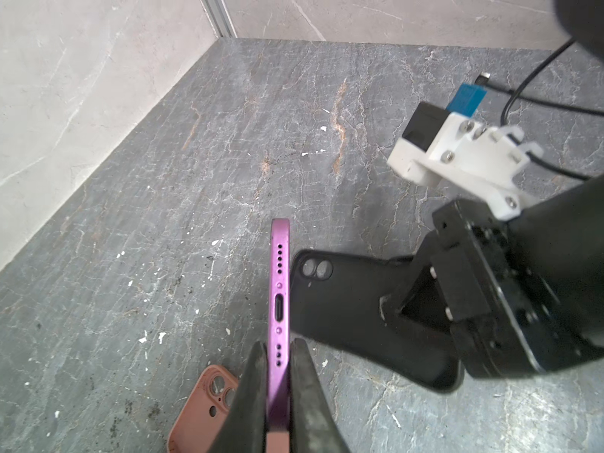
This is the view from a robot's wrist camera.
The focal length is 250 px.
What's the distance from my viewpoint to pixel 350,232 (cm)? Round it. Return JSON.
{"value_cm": 28}
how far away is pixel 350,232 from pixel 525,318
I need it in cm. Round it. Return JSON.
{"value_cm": 18}
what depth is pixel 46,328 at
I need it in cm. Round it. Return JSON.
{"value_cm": 31}
